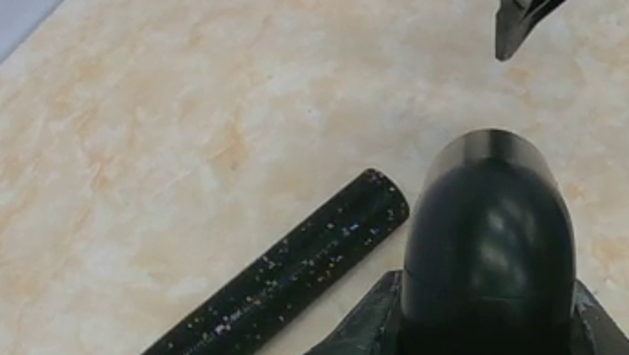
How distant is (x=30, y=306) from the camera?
53.3 cm

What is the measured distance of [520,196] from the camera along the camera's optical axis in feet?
0.340

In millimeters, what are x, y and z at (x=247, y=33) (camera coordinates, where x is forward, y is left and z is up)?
(656, 49, 114)

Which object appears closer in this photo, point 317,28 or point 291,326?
point 291,326

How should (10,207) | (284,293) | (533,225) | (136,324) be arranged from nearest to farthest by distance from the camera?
(533,225)
(284,293)
(136,324)
(10,207)

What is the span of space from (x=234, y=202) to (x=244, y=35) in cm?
17.4

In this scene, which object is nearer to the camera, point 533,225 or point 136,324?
point 533,225

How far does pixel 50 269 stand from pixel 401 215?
23.5cm

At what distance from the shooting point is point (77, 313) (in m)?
0.519

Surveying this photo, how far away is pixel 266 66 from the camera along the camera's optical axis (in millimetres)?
624

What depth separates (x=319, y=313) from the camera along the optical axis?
0.461m

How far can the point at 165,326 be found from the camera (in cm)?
49.1

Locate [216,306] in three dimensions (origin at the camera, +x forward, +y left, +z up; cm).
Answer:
(44.0, 5.0, -6.9)

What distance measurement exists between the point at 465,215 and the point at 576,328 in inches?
0.95

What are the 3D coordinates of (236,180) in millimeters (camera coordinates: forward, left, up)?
(553, 49, -2)

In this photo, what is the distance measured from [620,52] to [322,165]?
222mm

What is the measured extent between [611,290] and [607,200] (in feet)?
0.208

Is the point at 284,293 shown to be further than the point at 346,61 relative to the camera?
No

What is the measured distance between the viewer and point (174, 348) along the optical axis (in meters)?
0.429

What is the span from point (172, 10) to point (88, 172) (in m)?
0.179

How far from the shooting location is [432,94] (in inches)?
21.76

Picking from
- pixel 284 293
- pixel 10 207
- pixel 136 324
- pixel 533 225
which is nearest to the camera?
pixel 533 225

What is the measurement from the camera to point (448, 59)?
571 mm
